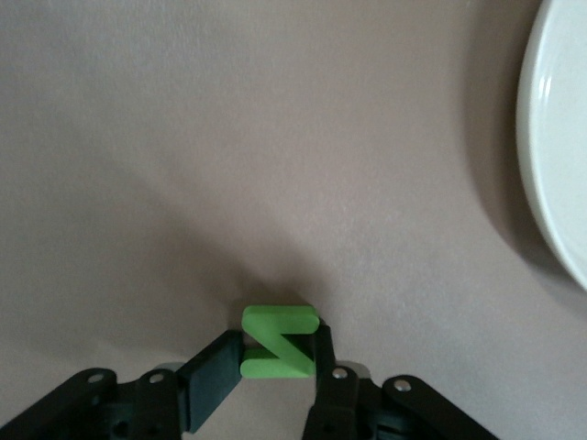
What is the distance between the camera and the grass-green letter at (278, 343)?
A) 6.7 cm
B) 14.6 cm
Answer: B
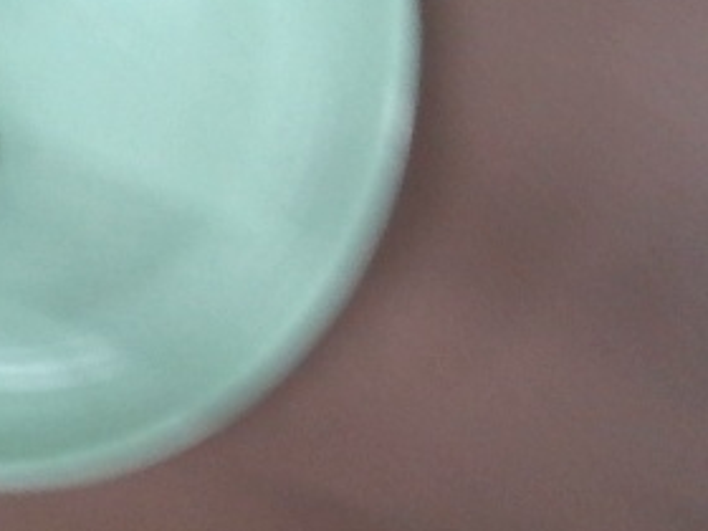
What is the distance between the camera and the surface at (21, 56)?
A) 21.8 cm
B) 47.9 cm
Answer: A
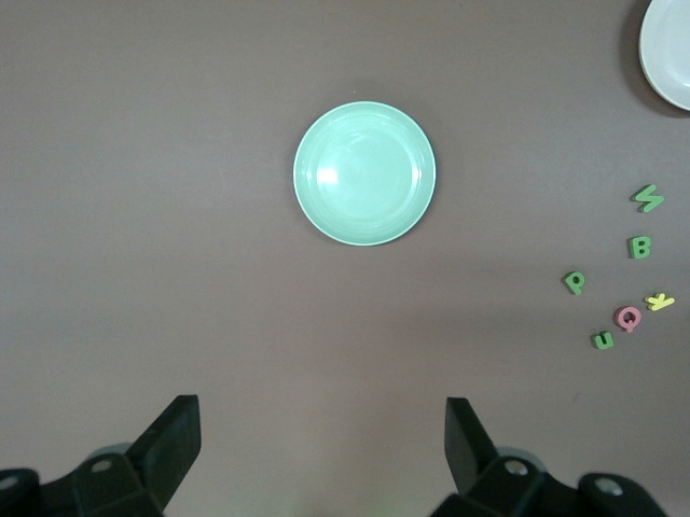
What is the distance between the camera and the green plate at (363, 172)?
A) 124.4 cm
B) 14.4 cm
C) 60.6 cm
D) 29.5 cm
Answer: C
